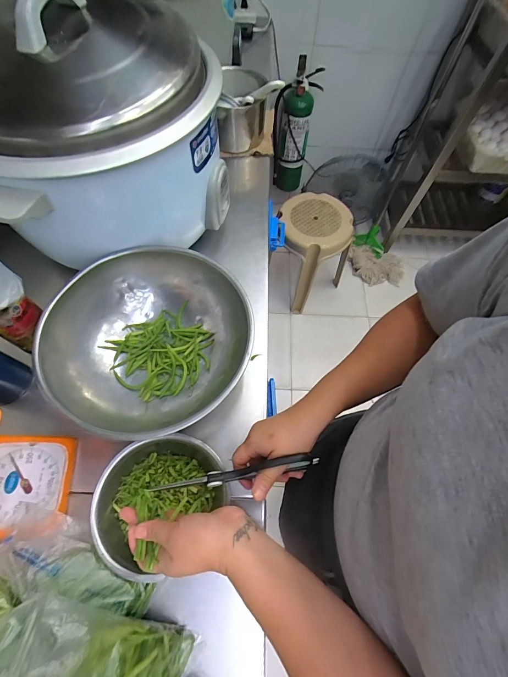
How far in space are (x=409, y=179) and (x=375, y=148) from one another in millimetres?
241

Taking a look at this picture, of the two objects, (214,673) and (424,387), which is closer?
(424,387)

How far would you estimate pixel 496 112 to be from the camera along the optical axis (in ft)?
3.710

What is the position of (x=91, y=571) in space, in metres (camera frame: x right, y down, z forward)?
(-0.195, 0.279, 0.369)

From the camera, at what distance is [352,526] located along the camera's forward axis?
0.291m

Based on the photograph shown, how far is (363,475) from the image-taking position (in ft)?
0.992

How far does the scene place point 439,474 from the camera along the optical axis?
0.663 feet

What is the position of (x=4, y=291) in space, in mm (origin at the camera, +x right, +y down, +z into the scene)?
(-339, -64, 418)

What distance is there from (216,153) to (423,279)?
433mm

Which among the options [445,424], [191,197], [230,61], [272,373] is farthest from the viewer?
[272,373]

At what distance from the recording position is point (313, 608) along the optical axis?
0.273m

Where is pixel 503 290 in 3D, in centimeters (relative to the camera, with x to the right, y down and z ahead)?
(18.1, -3.5, 22.3)

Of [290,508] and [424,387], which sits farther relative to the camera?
[290,508]

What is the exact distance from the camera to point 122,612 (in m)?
0.369

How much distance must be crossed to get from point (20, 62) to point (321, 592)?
0.698 m

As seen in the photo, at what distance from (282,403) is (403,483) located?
1186mm

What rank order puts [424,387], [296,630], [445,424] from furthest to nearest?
[296,630] → [424,387] → [445,424]

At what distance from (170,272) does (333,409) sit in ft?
1.171

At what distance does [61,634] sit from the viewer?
0.307 m

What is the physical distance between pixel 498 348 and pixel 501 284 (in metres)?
0.059

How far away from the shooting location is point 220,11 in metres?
0.645

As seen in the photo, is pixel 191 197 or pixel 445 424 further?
pixel 191 197

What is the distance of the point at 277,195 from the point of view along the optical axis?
175.6cm
